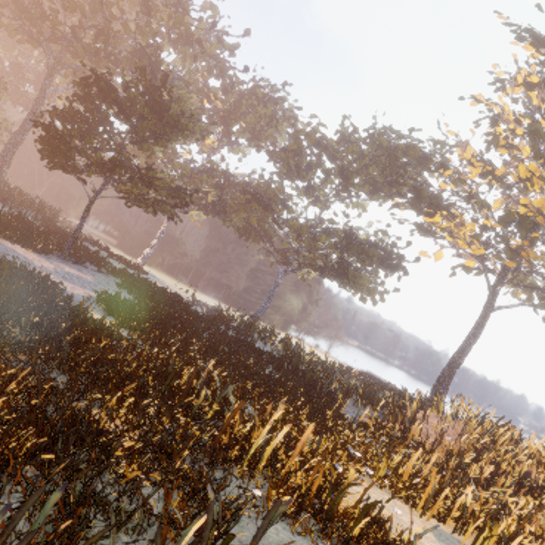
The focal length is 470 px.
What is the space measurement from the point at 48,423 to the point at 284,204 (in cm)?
2829

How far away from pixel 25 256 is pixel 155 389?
10.4 m

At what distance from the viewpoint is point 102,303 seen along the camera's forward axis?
14908 millimetres

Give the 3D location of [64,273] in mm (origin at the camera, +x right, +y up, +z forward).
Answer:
(-7662, -95, 17084)

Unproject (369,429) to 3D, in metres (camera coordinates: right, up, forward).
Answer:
(3.41, -5.57, 16.50)

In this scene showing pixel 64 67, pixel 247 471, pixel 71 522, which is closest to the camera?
pixel 71 522

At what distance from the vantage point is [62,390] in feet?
23.8

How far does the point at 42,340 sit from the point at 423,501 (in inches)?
353

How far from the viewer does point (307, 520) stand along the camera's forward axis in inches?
292

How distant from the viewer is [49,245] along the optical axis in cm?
1950

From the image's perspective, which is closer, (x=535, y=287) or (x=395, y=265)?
(x=395, y=265)

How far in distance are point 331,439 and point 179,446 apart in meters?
5.95

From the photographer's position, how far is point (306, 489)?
762 centimetres

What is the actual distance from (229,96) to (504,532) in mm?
38029

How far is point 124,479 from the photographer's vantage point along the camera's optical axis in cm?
564

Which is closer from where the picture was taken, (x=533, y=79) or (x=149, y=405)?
(x=149, y=405)

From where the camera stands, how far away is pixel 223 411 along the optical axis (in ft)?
33.1

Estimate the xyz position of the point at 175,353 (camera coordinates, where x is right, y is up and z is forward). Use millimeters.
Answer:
(-2600, -2176, 12295)

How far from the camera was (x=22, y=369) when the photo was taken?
276 inches

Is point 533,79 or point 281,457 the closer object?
point 281,457

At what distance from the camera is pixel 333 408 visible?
1623cm

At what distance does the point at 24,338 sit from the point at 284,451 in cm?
535

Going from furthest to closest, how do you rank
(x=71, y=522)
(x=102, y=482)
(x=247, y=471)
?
(x=247, y=471)
(x=102, y=482)
(x=71, y=522)
